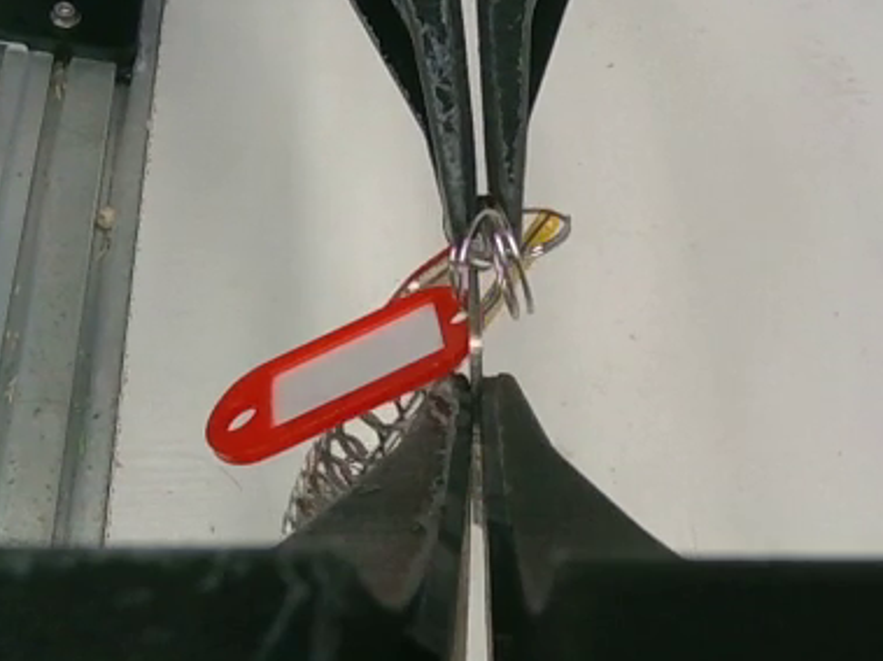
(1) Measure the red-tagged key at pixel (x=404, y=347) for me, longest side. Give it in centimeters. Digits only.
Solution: 4.8
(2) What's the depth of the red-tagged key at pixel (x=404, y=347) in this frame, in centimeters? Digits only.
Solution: 15.2
